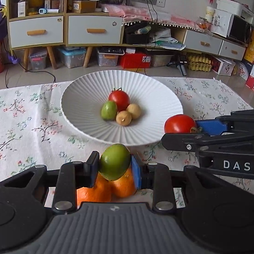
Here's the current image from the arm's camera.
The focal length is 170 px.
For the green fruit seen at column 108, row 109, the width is 2.7cm.
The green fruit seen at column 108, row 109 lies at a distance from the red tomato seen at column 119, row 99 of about 3.3cm.
